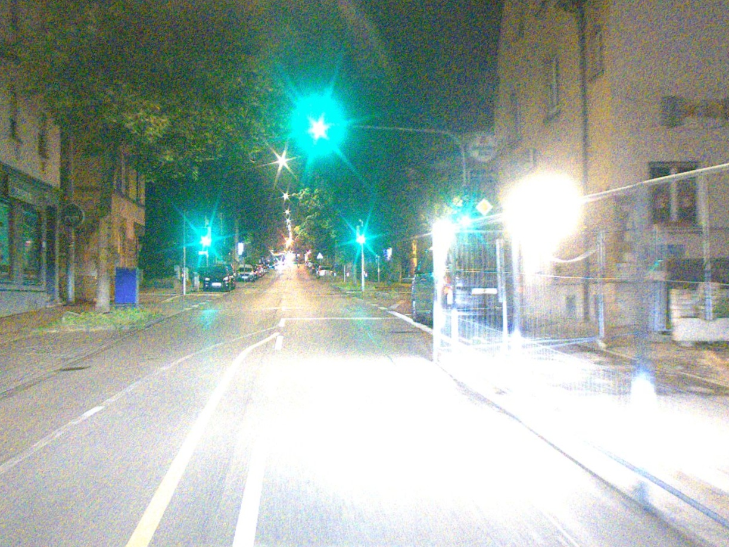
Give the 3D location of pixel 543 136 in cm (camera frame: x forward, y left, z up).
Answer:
(2707, -497, 364)

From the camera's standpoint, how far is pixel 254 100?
985 inches

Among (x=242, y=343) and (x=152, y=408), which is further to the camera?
(x=242, y=343)

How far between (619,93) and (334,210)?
37454 mm

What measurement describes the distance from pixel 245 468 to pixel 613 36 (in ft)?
55.0

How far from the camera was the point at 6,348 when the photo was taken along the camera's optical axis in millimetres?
18077

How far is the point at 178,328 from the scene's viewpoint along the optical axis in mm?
24179

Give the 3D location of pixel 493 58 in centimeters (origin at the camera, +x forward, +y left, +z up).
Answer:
(3271, -435, 692)

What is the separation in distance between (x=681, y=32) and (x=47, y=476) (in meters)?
18.2

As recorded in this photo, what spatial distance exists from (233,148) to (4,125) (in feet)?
21.4

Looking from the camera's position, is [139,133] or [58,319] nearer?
[139,133]

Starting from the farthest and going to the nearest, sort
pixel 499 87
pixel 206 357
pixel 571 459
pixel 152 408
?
pixel 499 87, pixel 206 357, pixel 152 408, pixel 571 459

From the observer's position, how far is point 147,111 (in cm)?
2243

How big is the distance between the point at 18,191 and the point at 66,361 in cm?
1187

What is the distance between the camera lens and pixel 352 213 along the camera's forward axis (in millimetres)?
56941

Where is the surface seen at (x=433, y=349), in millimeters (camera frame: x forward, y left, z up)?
(17294, -1228, -1291)

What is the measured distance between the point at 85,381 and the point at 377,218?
4651cm

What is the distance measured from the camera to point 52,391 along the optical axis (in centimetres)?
1222

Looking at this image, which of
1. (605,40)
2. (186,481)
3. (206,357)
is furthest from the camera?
(605,40)

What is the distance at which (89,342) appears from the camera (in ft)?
65.2

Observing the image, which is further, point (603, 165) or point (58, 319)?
point (58, 319)

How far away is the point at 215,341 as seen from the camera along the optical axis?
19.8 meters

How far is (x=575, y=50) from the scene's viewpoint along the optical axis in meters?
24.0
